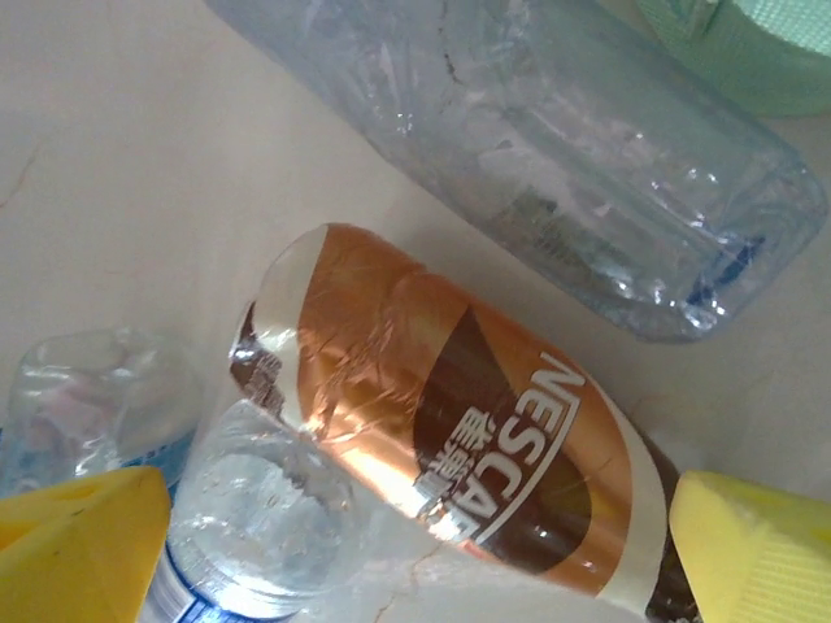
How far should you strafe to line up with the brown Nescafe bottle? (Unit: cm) right 0.8cm
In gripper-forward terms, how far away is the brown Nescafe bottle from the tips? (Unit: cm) 1.8cm
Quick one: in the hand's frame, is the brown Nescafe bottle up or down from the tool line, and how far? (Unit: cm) up 0.4cm
